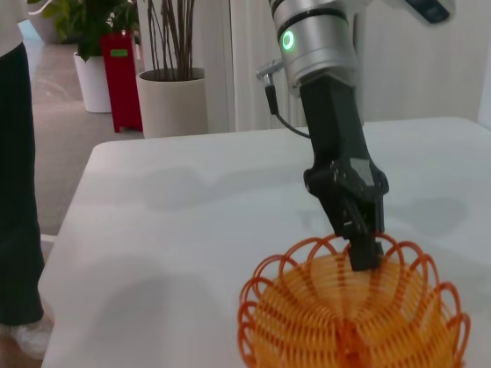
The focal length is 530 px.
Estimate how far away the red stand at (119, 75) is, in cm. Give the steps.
Real size: about 53.4 cm
Endpoints: (115, 33), (125, 126)
Size in pixels = sqrt((125 - 115)^2 + (126 - 33)^2) = 94 px
Depth = focal length * real size / size in pixels = 530 * 53.4 / 94 = 301.1 cm
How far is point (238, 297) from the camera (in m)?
0.41
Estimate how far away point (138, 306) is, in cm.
40.7
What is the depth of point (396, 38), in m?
1.25
